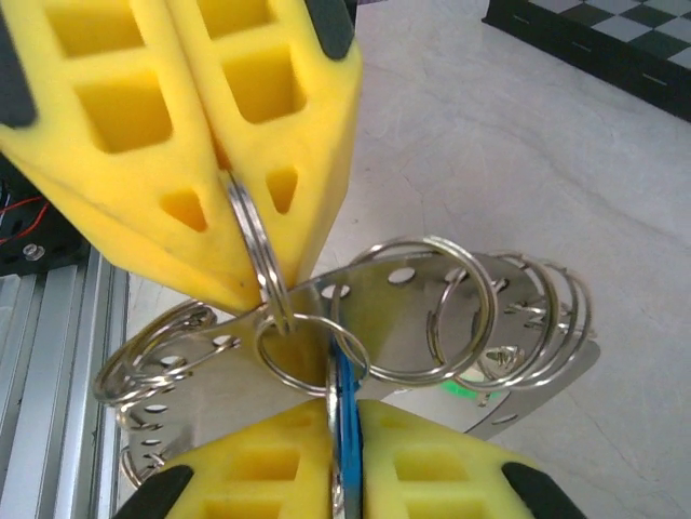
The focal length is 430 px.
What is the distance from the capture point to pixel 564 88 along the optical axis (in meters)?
0.424

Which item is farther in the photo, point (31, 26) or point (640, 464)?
point (640, 464)

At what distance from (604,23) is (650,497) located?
1.389 feet

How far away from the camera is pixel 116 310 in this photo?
0.971 ft

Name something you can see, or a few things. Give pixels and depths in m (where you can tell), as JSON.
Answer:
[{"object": "green glint", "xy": [458, 389]}, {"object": "blue key", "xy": [347, 402], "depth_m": 0.077}, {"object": "keyring", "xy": [402, 316]}]

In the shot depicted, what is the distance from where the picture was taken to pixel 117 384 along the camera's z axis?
0.291 ft

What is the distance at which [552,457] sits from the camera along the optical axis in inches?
8.76

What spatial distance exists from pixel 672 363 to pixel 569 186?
6.03 inches

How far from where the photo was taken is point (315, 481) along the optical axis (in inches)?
2.38

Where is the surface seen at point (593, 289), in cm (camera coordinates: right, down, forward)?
(17.0, 1.9, 28.3)

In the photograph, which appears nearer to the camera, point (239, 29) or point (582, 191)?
point (239, 29)

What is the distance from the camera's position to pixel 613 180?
0.343 m

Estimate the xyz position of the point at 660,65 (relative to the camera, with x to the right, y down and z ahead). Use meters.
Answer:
(0.286, -0.175, 0.376)

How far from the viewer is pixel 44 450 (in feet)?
0.788

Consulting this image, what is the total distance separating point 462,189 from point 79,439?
1.036 feet

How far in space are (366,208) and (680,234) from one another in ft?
0.757

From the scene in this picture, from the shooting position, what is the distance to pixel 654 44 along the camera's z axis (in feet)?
1.273

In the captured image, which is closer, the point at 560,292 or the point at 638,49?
the point at 560,292
